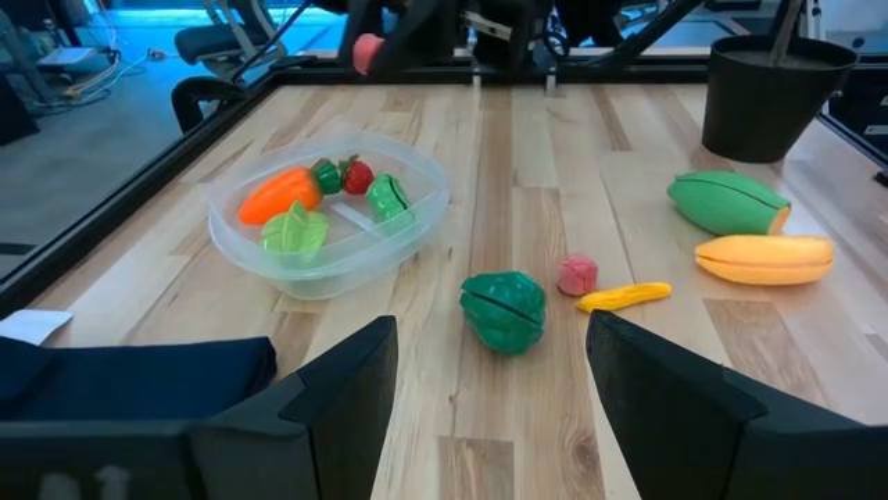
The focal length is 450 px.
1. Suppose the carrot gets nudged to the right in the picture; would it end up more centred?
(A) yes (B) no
(A)
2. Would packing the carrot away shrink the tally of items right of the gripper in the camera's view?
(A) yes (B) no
(B)
